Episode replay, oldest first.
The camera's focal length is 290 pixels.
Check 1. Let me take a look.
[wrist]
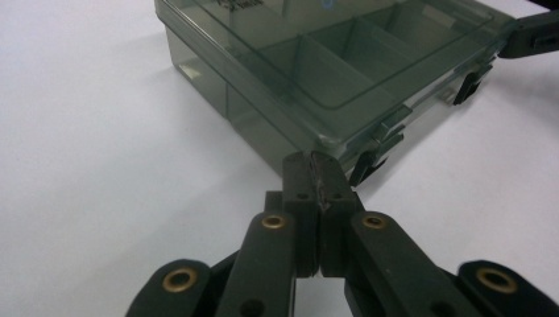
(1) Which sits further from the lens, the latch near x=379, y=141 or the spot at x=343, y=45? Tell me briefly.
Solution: It's the spot at x=343, y=45.
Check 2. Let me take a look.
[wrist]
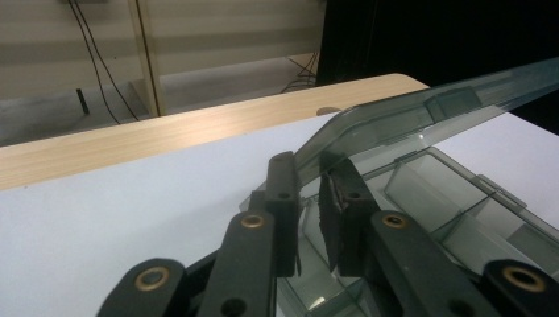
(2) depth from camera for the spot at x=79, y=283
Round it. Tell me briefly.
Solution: Estimated at 7 inches.
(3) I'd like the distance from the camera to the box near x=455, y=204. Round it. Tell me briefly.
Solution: I'd estimate 8 inches.
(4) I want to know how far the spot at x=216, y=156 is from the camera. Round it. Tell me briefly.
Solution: Maybe 12 inches.
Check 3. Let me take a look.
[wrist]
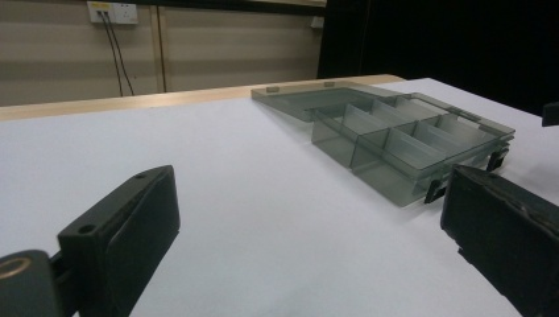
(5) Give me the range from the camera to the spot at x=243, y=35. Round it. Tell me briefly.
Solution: Roughly 61 inches from the viewpoint.
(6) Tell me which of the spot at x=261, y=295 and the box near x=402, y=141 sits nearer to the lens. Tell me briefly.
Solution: the spot at x=261, y=295
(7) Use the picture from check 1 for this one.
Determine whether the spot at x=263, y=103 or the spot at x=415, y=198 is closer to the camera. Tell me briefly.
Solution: Closer: the spot at x=263, y=103
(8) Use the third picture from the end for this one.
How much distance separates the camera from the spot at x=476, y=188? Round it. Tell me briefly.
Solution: 6 inches.
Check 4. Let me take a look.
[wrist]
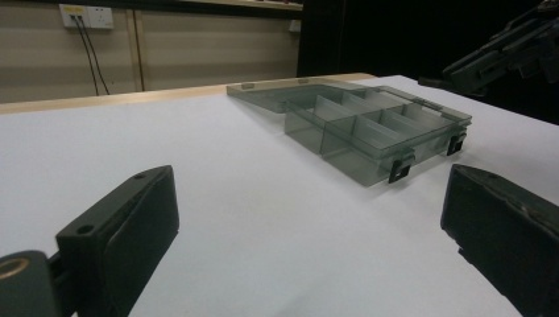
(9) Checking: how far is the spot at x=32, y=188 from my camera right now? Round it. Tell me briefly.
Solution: Estimated at 8 inches.
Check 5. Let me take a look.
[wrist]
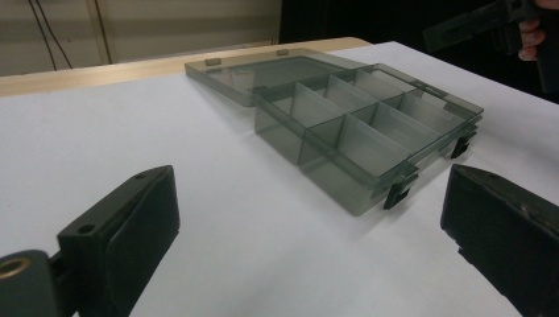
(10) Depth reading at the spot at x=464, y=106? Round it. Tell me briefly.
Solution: About 11 inches from the camera.
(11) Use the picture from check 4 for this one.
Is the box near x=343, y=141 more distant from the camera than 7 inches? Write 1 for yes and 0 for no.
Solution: 1
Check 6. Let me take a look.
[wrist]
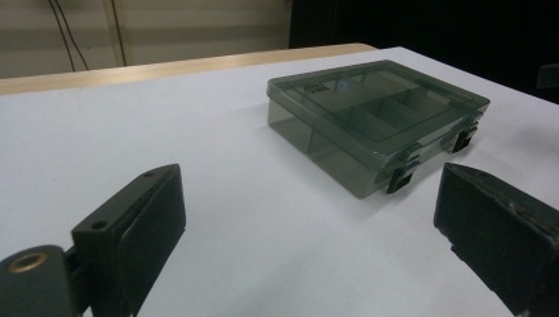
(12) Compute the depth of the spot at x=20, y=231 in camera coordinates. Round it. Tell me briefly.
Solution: 6 inches from the camera.
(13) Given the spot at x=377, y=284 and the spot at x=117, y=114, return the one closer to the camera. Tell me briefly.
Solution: The closer one is the spot at x=377, y=284.
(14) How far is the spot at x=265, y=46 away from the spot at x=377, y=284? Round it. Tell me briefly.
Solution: It comes to 70 inches.
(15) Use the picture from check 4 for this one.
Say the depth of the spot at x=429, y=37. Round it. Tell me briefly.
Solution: Approximately 45 inches.
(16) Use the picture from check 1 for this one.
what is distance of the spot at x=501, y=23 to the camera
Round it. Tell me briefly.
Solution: Roughly 7 inches.
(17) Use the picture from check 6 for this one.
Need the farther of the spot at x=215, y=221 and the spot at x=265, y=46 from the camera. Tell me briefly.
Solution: It's the spot at x=265, y=46.
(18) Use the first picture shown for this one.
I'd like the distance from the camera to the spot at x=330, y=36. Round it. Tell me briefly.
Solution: Approximately 7 inches.
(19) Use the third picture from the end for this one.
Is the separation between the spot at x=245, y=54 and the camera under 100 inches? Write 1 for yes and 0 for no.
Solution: 1
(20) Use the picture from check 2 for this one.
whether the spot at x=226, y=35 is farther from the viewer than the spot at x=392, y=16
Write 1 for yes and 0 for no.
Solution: 1
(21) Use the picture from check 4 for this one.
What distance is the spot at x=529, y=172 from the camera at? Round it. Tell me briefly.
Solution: About 13 inches.
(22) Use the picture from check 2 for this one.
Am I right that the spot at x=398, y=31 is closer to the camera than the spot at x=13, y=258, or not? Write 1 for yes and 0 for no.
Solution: 0
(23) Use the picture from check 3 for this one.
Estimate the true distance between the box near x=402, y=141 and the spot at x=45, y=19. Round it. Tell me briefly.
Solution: Straight line: 54 inches.
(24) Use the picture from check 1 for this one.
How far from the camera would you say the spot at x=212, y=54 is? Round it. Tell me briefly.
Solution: Roughly 5 inches from the viewpoint.
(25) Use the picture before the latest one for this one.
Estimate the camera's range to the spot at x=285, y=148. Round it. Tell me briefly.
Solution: Close to 9 inches.
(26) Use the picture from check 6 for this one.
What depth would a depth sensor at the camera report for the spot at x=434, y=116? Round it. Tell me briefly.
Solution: It's roughly 10 inches from the lens.
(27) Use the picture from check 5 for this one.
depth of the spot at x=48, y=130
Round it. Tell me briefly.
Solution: It's roughly 9 inches from the lens.
